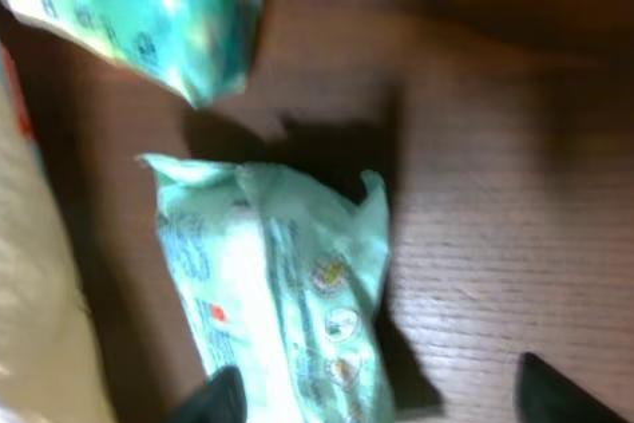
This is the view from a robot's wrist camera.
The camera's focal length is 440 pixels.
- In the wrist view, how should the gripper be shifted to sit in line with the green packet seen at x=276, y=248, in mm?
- Move 22 mm to the left and 26 mm up to align with the green packet seen at x=276, y=248.
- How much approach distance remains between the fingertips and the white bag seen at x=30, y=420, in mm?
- Estimated 25 mm.
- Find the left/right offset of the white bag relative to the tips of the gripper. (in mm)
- 105 mm to the left, approximately.
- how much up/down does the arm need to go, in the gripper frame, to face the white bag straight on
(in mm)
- It's 36 mm down.
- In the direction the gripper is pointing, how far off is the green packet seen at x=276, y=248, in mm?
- Approx. 21 mm.
